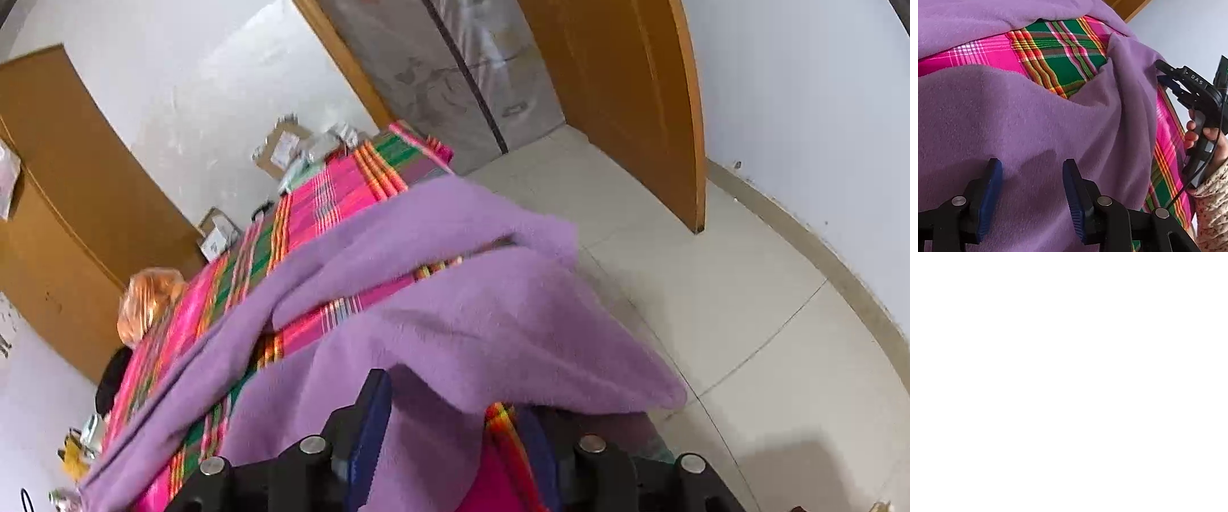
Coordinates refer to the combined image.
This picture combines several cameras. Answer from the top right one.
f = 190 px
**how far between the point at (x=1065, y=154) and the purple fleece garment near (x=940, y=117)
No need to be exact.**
0.09 m

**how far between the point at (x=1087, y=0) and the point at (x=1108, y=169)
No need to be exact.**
0.28 m

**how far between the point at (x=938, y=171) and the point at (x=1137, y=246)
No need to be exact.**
0.21 m

